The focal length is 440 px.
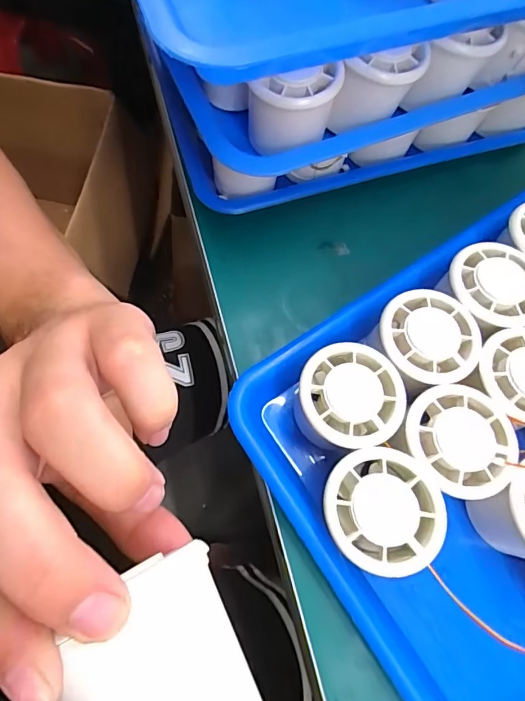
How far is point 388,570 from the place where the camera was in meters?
0.232

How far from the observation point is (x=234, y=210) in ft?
1.054

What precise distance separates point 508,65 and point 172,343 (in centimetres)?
39.8

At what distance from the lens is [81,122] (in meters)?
0.828

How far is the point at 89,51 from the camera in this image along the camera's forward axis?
106.4cm

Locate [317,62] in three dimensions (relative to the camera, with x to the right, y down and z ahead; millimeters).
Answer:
(30, -158, 228)

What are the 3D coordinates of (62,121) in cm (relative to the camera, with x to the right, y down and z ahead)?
(-41.2, -47.0, 82.6)

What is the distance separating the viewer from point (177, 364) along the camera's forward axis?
1.658 ft

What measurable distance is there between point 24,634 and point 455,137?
0.421 metres

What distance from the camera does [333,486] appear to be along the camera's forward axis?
24.3 cm

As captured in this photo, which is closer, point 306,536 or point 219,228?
point 306,536

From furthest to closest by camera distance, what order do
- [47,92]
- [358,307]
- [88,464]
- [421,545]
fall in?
[47,92] → [358,307] → [421,545] → [88,464]

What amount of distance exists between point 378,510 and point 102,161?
0.804m

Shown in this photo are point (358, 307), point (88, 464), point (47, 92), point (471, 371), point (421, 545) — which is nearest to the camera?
point (88, 464)

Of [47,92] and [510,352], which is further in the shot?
[47,92]

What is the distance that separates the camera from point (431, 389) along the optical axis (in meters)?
0.260

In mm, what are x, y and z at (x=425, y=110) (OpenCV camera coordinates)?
(104, -156, 278)

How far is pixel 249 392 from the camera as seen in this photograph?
283 millimetres

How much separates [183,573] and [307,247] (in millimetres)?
259

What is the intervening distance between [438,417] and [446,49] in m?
0.219

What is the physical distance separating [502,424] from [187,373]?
326mm

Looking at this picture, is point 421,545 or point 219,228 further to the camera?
point 219,228

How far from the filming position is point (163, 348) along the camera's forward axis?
510 millimetres
